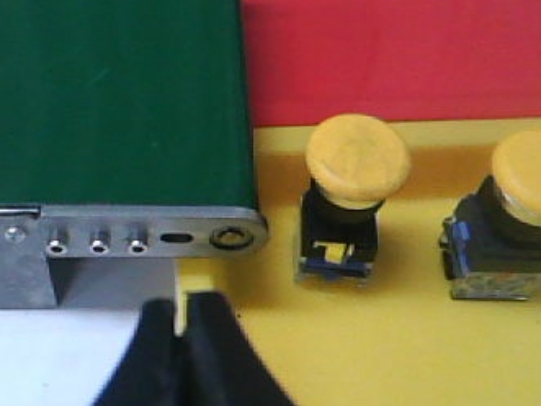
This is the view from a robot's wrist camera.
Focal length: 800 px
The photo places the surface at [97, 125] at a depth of 0.30m.
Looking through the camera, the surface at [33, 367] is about 0.32m away.
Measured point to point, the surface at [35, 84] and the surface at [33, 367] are 0.11m apart.
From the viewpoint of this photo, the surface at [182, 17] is 0.33m away.
